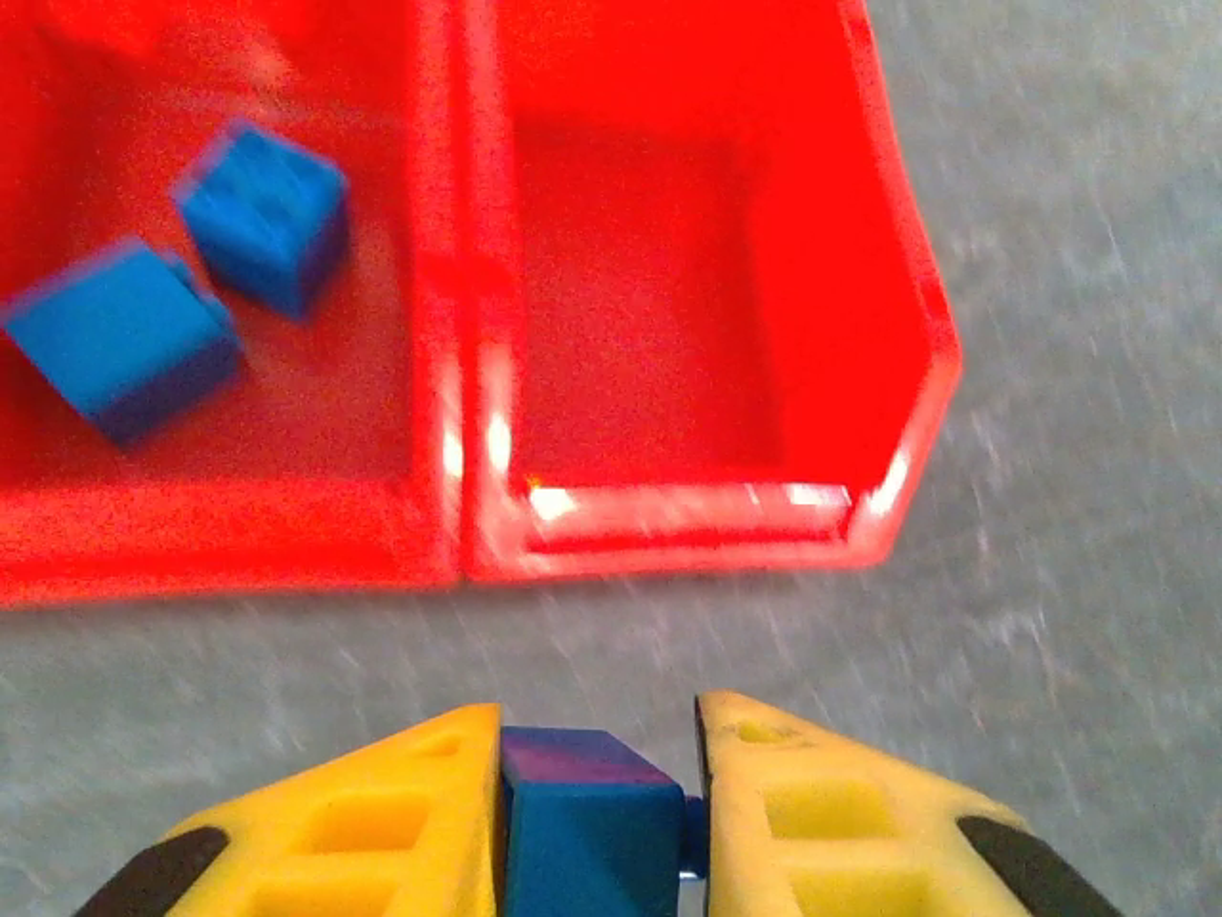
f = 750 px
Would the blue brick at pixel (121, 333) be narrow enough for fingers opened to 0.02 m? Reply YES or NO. NO
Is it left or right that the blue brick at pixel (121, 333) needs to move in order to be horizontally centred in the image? right
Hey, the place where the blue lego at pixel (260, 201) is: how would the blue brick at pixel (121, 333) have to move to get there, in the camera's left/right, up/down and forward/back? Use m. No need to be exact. 0.03 to the right; 0.04 up; 0.01 forward
